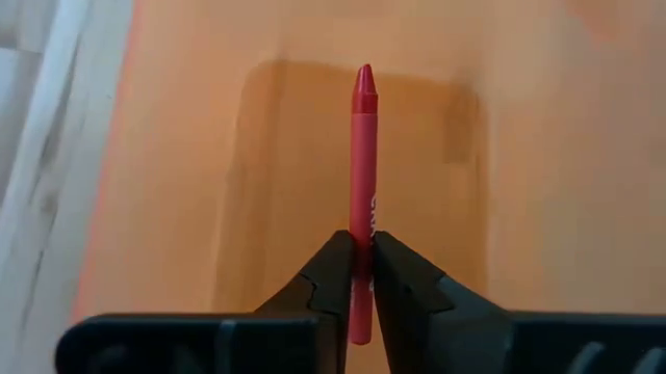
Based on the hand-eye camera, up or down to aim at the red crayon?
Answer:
up
